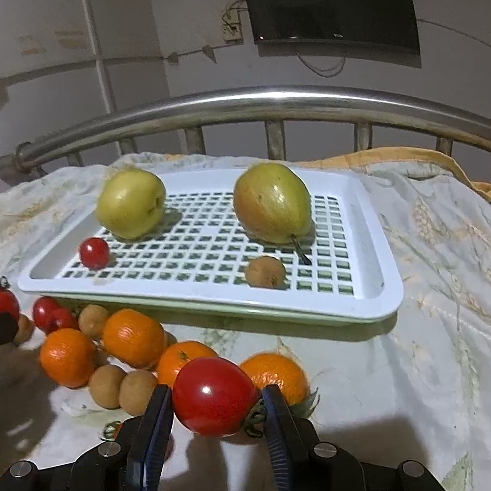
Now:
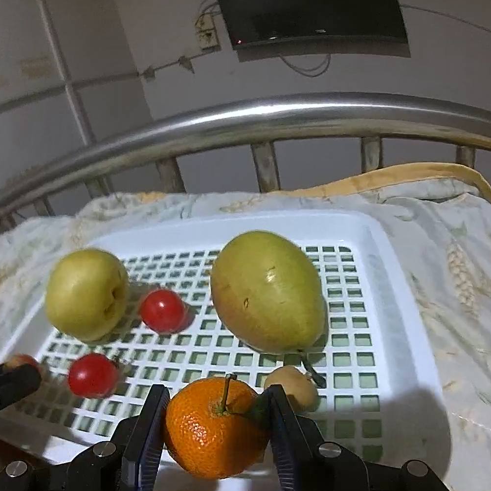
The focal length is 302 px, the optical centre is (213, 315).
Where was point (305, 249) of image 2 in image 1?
hidden
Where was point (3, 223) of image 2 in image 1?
[32, 173]
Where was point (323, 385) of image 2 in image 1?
[310, 264]
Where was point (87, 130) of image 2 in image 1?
[111, 102]
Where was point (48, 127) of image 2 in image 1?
[77, 96]
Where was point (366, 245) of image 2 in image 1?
[349, 197]
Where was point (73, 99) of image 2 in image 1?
[102, 73]
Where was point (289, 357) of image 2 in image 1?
[285, 248]
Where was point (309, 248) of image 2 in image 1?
hidden
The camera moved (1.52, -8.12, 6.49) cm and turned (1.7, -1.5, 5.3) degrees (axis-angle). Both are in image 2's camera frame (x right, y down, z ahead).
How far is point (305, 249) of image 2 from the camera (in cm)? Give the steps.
Same point in image 1: hidden, so can't triangulate
Depth by eye ≈ 26.4 cm
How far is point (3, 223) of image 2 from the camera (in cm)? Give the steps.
Same point in image 1: (32, 173)
Lens distortion: too large to triangulate
Depth by eye ≈ 53.1 cm
